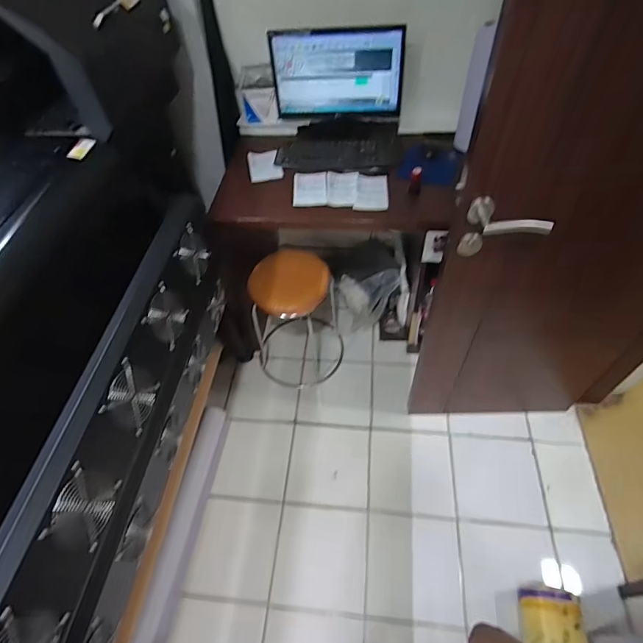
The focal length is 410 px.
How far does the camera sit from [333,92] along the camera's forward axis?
1419 mm

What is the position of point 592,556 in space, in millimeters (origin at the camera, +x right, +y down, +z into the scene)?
(881, 764, 1337)

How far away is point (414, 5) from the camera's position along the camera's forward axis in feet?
4.301

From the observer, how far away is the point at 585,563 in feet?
4.421

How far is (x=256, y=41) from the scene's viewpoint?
56.70 inches

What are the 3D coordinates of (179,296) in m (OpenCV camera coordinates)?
(-0.344, -0.060, 0.999)

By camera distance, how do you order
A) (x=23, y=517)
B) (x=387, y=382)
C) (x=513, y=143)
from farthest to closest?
(x=387, y=382), (x=513, y=143), (x=23, y=517)

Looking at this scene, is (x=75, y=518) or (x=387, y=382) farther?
(x=387, y=382)

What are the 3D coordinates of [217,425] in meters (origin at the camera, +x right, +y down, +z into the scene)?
(-0.414, 0.414, 1.637)

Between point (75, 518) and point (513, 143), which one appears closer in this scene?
point (75, 518)

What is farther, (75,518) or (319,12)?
(319,12)

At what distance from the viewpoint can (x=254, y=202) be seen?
1358mm

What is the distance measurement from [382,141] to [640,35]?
0.951 m

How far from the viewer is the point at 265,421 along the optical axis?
1.668 m

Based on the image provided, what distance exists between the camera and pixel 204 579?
134.2cm

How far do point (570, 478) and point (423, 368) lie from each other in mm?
667

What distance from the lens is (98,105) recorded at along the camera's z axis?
959 mm

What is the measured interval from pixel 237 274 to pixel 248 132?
1.870 feet

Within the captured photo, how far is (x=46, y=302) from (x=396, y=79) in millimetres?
1219

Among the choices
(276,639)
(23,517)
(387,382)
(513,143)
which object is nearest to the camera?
(23,517)

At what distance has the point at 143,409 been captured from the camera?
850 millimetres

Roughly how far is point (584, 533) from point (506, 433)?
1.249 feet

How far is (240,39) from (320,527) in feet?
5.649
